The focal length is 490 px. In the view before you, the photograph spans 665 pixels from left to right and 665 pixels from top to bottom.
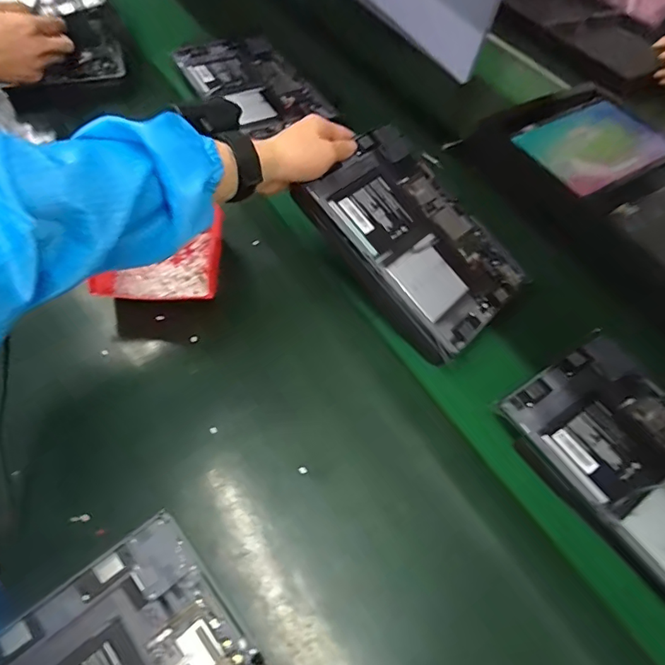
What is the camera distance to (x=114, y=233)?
0.358 m

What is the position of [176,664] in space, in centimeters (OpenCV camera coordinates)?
(-10.6, 22.7, 33.4)

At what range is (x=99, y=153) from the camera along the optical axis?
0.349 m

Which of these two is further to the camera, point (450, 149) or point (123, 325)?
point (450, 149)

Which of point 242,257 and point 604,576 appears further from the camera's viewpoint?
point 242,257

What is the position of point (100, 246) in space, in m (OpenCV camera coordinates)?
(-0.170, -0.063, 0.357)

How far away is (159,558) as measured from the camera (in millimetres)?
368

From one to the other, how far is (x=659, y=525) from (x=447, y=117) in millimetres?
814

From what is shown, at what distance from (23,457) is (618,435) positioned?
547 mm

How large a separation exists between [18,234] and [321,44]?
1.165m

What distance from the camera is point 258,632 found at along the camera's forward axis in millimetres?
374

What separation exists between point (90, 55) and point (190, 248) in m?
0.401

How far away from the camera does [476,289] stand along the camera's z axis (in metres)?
0.546

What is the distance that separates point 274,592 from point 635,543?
30.1cm

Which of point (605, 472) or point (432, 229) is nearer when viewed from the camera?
point (605, 472)

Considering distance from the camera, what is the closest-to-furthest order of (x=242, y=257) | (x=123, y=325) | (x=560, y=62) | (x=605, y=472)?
(x=605, y=472) < (x=123, y=325) < (x=242, y=257) < (x=560, y=62)

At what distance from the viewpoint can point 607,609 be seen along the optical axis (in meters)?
0.389

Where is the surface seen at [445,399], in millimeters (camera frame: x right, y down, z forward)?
(114, 68, 493)

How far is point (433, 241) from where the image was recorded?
1.793ft

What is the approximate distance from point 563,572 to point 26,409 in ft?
1.608

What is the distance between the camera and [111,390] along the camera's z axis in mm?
475

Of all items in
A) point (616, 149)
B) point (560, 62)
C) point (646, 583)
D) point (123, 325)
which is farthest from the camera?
point (560, 62)

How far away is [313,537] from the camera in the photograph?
0.419m
